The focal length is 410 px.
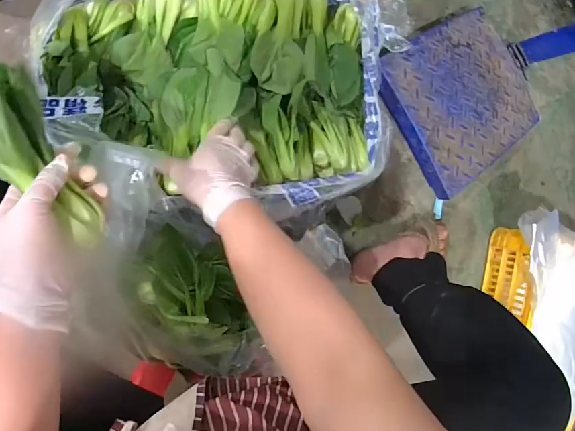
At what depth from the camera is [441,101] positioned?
2.483 feet

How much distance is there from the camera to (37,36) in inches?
18.02

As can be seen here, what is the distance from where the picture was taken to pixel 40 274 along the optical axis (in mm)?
257

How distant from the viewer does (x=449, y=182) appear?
2.543 ft

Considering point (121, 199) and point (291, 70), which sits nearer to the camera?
point (121, 199)

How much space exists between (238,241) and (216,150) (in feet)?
0.423

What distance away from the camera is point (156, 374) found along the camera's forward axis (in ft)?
2.044

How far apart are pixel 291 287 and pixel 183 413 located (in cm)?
16.9

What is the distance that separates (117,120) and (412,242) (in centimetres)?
54.8

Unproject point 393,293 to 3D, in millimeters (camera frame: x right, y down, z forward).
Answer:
(183, 124, 679)

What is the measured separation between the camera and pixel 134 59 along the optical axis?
0.515m

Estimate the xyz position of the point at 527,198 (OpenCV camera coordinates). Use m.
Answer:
(0.640, -0.070, 0.956)

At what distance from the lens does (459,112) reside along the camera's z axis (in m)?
0.772

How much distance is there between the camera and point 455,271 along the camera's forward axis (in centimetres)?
87.6

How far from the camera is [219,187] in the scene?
1.468 feet

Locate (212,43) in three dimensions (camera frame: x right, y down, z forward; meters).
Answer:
(-0.087, -0.230, 0.508)

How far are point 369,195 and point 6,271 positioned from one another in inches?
26.35

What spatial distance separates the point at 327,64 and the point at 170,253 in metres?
0.366

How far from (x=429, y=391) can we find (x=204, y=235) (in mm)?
406
